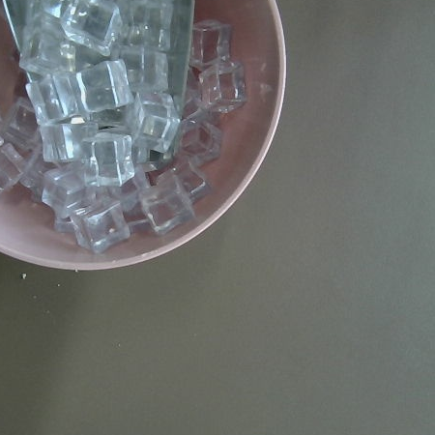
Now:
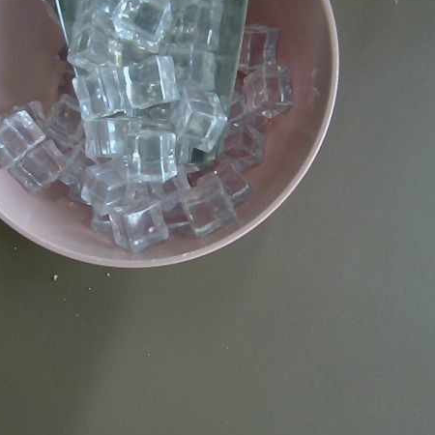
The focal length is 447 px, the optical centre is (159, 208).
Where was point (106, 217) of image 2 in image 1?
[68, 219]
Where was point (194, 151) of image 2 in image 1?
[151, 151]
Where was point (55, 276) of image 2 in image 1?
[24, 275]
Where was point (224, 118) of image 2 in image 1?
[177, 120]
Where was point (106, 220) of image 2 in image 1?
[69, 221]
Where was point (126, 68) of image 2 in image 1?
[78, 73]
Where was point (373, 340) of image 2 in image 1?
[333, 320]
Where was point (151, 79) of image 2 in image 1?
[103, 84]
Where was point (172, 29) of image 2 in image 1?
[123, 30]
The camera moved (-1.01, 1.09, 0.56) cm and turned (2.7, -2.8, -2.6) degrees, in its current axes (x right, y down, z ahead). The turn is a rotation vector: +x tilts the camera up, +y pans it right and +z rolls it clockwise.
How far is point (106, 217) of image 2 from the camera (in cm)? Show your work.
Same point in image 1: (68, 219)
Lens distortion: small
Without the rotation = (68, 219) rotated by (-2.7, 2.8, 2.6) degrees = (90, 236)
Shift in y = 236 − 217 = 19 px
Pixels from centre = 236 − 208 = 28 px
Depth = (focal length × move down − pixels from centre × move ahead) / shift = (447 × 1.09 − 28 × 0.56) / 19 = (487.23 − 15.68) / 19 = 471.55 / 19 = 24.8 cm
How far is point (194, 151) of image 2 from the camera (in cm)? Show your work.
Same point in image 1: (151, 151)
Lens distortion: small
Without the rotation = (151, 151) rotated by (-2.7, 2.8, 2.6) degrees = (175, 172)
Shift in y = 172 − 151 = 21 px
Pixels from centre = 172 − 208 = -36 px
Depth = (focal length × move down − pixels from centre × move ahead) / shift = (447 × 1.09 − (-36) × 0.56) / 21 = (487.23 − (-20.16)) / 21 = 507.39 / 21 = 24.2 cm
